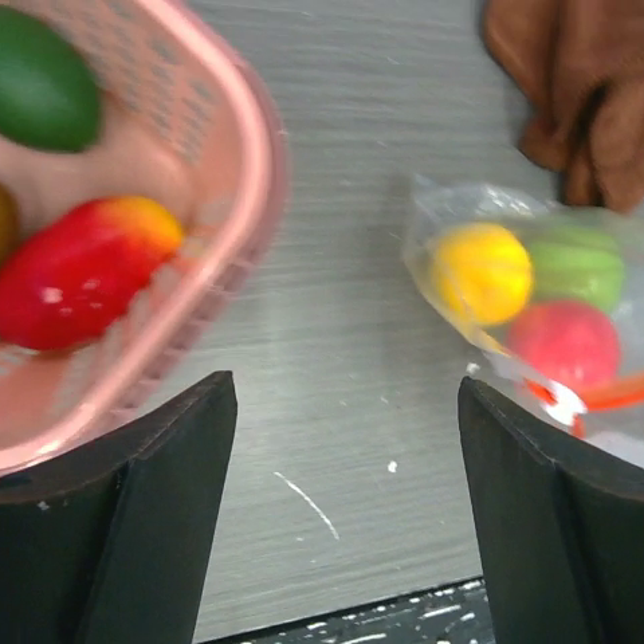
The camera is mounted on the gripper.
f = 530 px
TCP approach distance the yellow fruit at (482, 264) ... 177 mm.
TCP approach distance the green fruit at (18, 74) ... 186 mm.
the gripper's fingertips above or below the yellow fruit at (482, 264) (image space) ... Below.
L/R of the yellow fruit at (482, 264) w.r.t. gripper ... Right.
